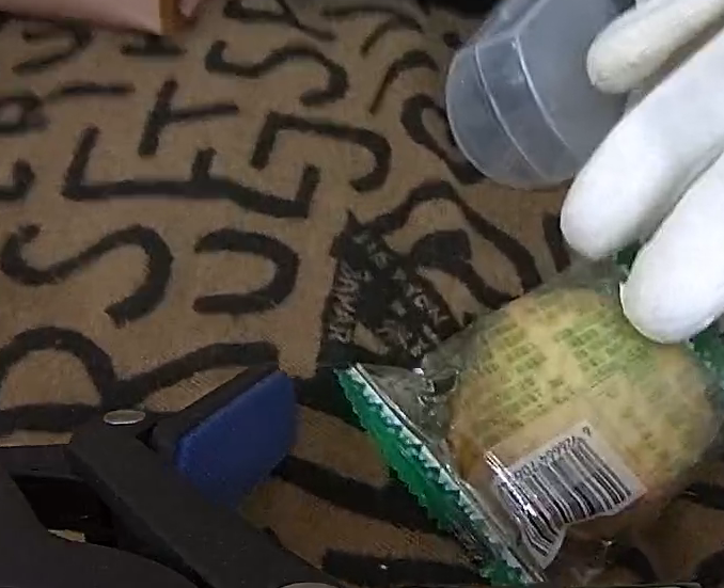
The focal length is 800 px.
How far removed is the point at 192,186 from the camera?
19.9 cm

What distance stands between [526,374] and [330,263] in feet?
0.197

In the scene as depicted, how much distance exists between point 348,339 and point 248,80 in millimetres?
90

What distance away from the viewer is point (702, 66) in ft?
0.555

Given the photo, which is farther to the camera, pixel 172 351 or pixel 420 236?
pixel 420 236

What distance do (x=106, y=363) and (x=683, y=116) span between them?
0.455ft

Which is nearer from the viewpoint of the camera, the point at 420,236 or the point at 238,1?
the point at 420,236

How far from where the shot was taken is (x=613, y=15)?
0.213 m

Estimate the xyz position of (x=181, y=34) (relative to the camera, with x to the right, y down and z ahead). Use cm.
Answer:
(-5.9, -7.8, 23.8)

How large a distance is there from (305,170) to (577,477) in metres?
0.108

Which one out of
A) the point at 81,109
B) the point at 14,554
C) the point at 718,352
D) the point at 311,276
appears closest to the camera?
the point at 14,554

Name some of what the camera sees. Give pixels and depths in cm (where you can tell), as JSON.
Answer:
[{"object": "wrapped bun", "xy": [580, 422], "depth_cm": 14.4}, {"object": "patterned worktop", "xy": [105, 203], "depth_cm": 19.3}, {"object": "clear tub", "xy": [537, 85]}]

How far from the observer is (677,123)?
16.5 cm

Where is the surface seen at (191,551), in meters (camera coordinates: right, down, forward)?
(-0.018, 0.026, 0.076)

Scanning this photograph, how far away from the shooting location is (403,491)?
0.510 ft

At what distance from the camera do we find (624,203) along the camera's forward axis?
0.531 ft

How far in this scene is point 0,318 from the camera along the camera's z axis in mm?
169

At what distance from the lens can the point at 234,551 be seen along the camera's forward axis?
76mm
